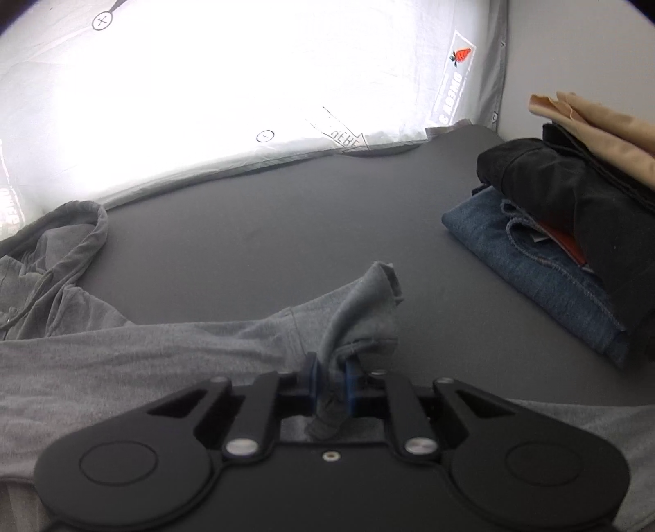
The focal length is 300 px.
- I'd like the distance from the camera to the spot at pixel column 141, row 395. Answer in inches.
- 6.1 in
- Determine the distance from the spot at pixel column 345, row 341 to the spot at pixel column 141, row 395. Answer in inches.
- 5.3 in
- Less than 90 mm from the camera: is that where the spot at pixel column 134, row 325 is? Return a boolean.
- False
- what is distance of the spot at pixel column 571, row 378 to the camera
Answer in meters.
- 0.174 m
